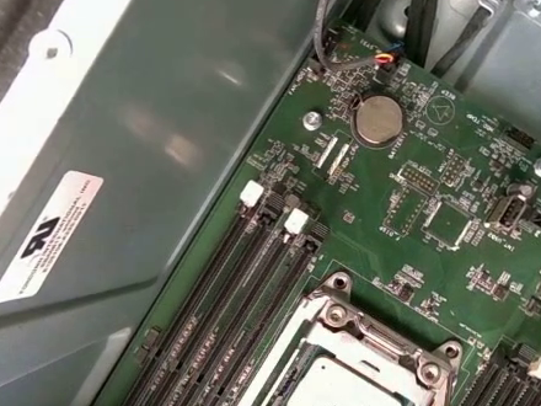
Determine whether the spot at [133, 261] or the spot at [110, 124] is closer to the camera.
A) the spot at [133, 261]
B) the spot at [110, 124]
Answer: B)
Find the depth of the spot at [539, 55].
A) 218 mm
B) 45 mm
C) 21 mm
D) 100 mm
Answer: A)
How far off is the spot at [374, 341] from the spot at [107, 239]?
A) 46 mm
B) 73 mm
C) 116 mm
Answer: C)
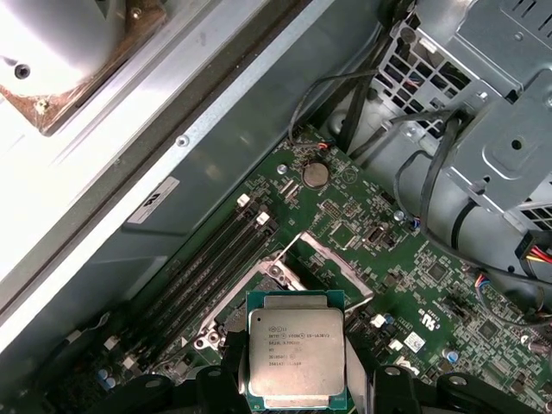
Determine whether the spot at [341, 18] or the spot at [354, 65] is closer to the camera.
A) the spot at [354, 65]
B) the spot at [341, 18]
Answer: B)
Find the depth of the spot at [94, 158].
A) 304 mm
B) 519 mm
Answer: A)
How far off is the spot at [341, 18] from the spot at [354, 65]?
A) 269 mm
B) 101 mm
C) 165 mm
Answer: B)
